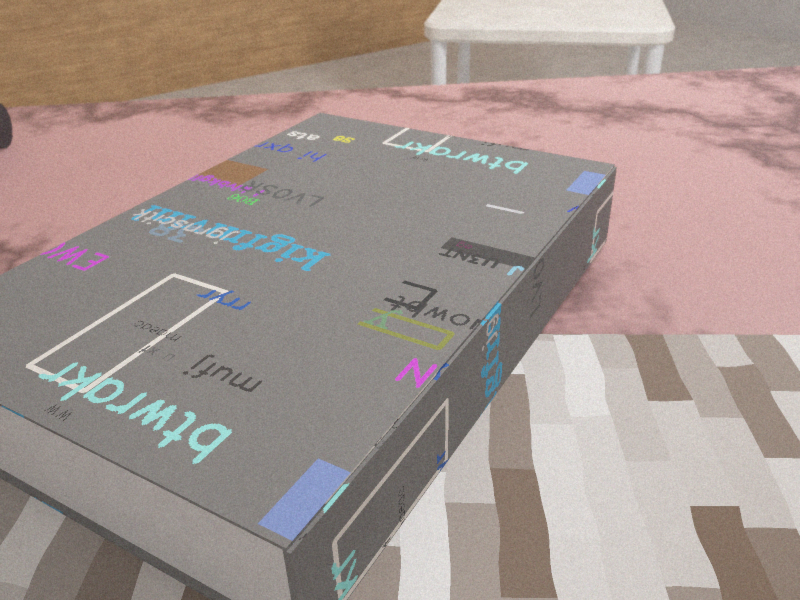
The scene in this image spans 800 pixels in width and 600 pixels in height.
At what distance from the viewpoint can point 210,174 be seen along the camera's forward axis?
30.5 centimetres

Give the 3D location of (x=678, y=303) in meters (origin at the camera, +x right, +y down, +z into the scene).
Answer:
(0.107, 0.001, 0.282)

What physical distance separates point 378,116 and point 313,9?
246.9cm

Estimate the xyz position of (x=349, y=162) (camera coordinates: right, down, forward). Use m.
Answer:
(-0.021, -0.058, 0.311)

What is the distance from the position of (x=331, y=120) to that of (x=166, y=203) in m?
0.11

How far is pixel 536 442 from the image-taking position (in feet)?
0.72

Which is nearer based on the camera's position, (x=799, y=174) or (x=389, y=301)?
(x=389, y=301)

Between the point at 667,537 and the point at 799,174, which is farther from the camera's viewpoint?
the point at 799,174

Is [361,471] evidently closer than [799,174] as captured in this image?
Yes

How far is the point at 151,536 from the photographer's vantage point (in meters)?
0.18

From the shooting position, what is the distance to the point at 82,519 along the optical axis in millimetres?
197

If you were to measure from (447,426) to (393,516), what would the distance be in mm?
30

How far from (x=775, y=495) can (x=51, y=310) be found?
0.697 feet

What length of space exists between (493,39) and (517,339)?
3.846ft

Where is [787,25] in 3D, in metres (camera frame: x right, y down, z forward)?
(1.528, -1.082, 2.908)

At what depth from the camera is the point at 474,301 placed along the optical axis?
21.8 cm

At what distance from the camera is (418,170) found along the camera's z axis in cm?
30.2

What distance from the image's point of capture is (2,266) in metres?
0.32

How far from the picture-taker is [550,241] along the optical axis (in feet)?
0.82

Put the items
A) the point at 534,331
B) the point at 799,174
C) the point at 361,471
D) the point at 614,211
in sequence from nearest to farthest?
1. the point at 361,471
2. the point at 534,331
3. the point at 614,211
4. the point at 799,174

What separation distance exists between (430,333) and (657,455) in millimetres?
75

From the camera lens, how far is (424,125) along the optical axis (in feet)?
1.50

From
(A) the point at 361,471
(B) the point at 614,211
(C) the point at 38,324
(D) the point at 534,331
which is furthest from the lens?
(B) the point at 614,211
